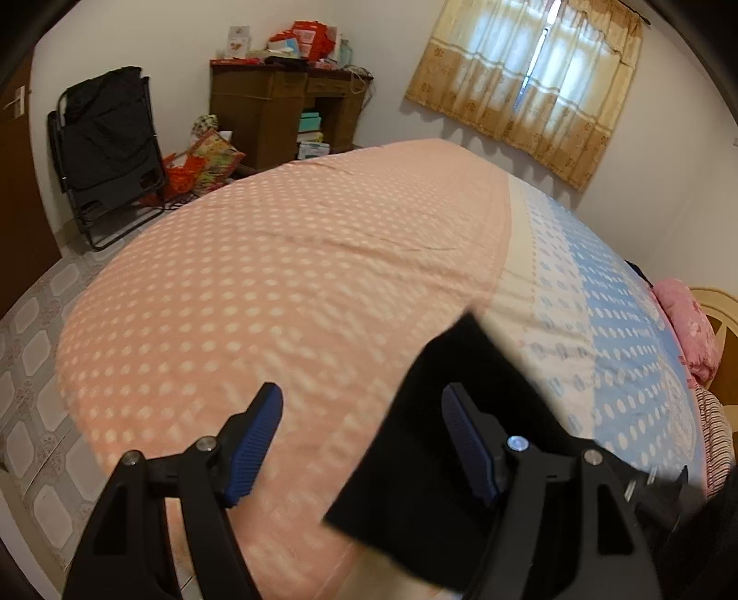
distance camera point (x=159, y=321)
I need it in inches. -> 7.6 inches
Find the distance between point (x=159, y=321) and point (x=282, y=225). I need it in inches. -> 6.8 inches
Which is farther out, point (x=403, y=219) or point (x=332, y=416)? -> point (x=403, y=219)
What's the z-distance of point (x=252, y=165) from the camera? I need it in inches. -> 55.2 inches
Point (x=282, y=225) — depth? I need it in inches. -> 12.0 inches
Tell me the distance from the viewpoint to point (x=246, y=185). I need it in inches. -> 14.7 inches
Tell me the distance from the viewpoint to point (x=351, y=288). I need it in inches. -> 10.7 inches
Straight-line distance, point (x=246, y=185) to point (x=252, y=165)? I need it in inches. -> 51.7 inches
